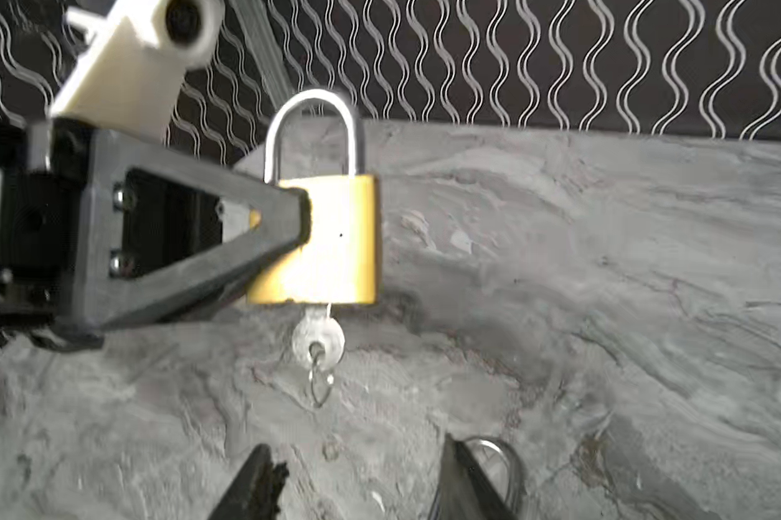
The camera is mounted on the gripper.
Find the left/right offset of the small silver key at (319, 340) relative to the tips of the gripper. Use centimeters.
Left 1.1 cm.

